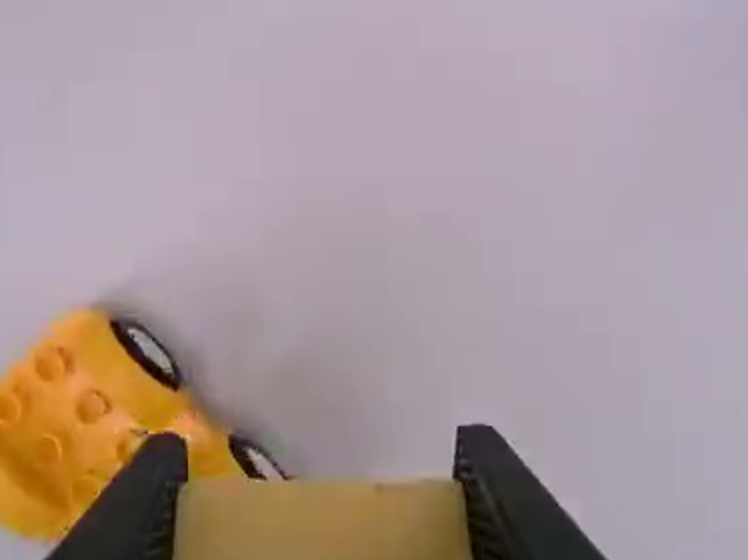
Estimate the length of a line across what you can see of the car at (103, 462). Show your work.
Real size ~ 5.6 cm
Opposite edges: (27, 535), (185, 385)
Size in pixels = sqrt((185 - 27)**2 + (535 - 385)**2) = 218 px
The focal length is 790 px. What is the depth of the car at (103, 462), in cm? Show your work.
Distance = focal length * real size / size in pixels = 790 * 5.6 / 218 = 20.3 cm
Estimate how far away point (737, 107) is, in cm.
24.5
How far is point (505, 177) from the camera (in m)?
0.243
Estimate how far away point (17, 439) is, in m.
0.213
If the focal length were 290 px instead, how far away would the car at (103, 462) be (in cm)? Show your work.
Distance = focal length * real size / size in pixels = 290 * 5.6 / 218 = 7.4 cm
